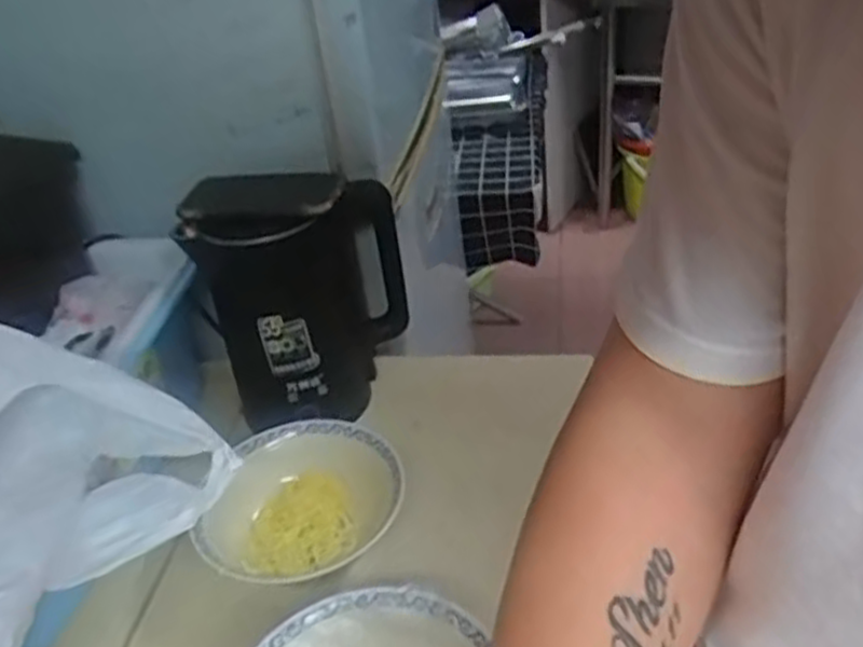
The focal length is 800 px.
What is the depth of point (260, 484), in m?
0.696
